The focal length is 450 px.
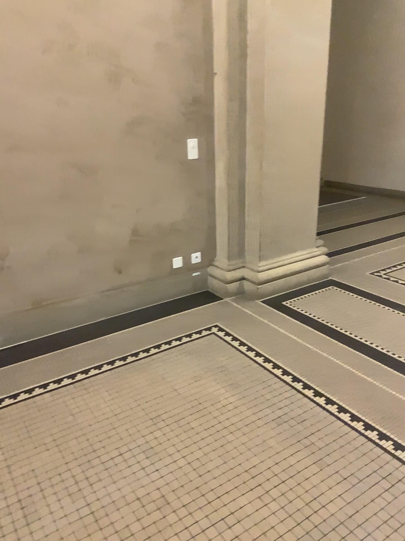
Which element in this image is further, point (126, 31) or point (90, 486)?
point (126, 31)

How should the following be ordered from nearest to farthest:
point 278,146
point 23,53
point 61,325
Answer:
point 23,53 < point 61,325 < point 278,146

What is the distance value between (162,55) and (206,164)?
2.78 feet

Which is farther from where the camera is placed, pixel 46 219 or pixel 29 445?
pixel 46 219

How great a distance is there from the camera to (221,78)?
325 cm

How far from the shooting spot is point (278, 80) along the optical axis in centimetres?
322

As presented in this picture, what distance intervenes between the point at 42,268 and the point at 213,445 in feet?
5.47

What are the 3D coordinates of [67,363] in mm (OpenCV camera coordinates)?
(-815, 600, 2723)

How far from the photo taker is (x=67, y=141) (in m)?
2.85

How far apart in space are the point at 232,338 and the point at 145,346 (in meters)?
0.57

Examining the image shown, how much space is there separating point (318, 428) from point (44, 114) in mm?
2348

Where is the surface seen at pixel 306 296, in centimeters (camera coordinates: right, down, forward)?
(83, 25, 358)

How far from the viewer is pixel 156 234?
3412 millimetres

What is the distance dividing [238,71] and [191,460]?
2.58 meters

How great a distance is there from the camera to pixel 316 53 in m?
3.33

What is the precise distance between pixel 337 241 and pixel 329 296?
1459 millimetres

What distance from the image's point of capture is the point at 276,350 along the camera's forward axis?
282 centimetres

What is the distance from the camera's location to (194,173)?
3.45 meters

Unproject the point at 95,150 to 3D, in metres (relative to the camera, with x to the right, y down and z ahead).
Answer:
(-0.71, -0.76, 2.97)

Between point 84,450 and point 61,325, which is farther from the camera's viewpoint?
point 61,325

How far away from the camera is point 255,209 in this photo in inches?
135

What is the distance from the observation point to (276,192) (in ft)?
11.5

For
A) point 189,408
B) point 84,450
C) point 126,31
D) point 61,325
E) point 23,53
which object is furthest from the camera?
point 61,325
